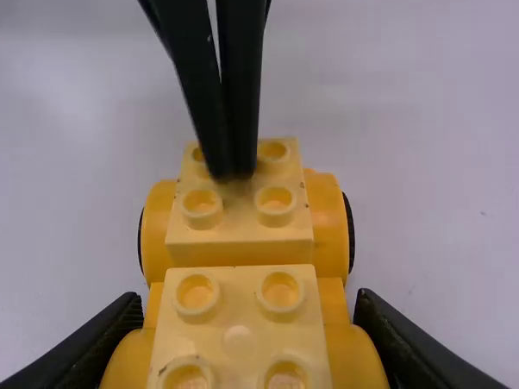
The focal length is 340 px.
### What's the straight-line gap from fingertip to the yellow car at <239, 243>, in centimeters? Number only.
3.4

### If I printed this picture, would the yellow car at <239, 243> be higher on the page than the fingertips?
yes

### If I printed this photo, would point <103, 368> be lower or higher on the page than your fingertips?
lower

